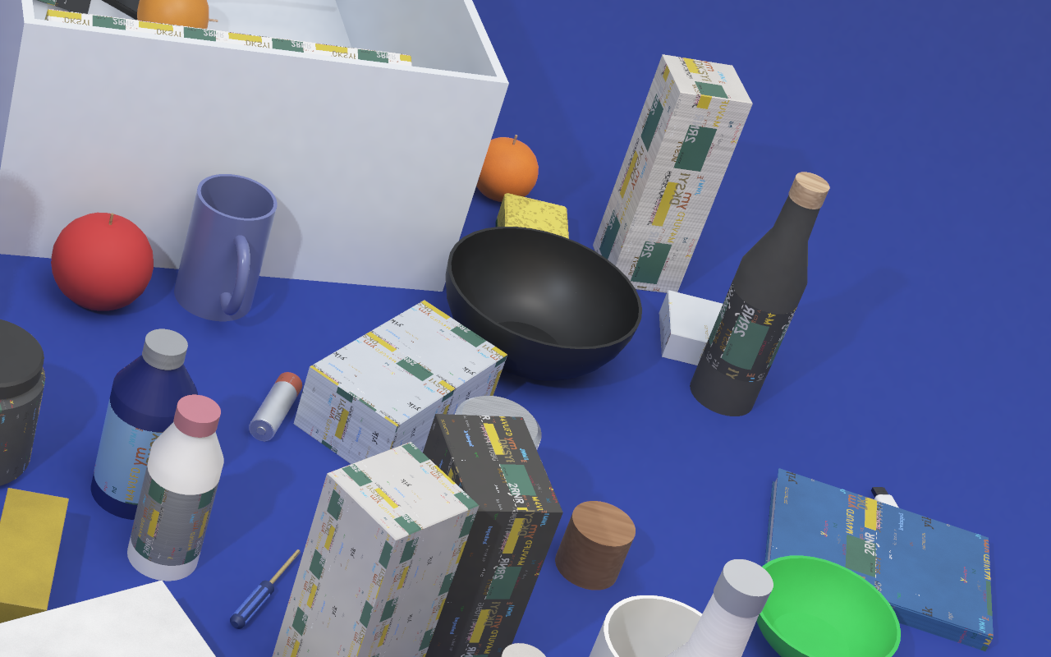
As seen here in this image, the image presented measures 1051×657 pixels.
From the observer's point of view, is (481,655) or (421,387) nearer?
(481,655)

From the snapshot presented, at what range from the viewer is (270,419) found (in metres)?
1.620

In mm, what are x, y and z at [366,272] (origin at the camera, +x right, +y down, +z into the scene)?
(-140, -50, 1831)

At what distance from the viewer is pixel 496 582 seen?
1.414 m

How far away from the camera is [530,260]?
6.125ft

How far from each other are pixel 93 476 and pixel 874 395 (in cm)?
76.0

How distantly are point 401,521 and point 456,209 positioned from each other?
0.564 m

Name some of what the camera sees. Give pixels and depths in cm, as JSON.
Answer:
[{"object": "block", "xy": [29, 551], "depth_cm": 140.4}, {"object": "book", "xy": [889, 555], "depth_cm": 171.1}]

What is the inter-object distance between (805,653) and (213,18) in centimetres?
97.5

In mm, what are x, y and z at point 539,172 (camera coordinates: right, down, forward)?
(14, -157, 2084)

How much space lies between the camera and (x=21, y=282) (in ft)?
5.587

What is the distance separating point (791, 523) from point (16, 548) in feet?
2.100

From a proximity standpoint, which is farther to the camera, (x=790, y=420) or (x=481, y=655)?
(x=790, y=420)

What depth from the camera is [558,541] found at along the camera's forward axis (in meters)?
1.632

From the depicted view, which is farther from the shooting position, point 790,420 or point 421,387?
point 790,420

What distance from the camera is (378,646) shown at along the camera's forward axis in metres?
1.349

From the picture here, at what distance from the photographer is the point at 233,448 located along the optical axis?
1.611 metres

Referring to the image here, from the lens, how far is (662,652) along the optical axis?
1.465 metres
